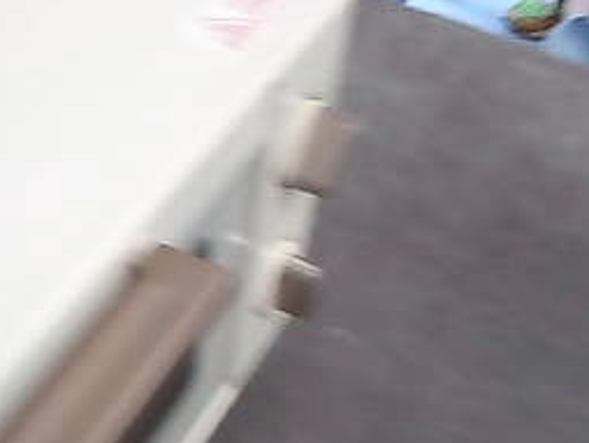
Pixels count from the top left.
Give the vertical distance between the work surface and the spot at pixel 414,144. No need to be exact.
It's 0.00 m up.
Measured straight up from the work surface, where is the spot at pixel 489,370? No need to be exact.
Its height is 0.00 m.
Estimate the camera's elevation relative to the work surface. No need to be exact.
It's 0.40 m up.
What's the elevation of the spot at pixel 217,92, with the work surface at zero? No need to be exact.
It's 0.20 m up.
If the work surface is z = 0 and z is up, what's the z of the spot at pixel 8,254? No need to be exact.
It's 0.20 m up.
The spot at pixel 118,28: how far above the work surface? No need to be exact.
It's 0.20 m up.
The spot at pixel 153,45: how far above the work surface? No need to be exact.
Its height is 0.20 m.
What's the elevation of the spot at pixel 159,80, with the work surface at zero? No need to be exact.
Its height is 0.20 m.
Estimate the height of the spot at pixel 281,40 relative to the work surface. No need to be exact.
It's 0.20 m up.
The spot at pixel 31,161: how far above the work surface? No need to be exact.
Its height is 0.20 m.
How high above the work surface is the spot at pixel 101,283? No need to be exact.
It's 0.19 m up.
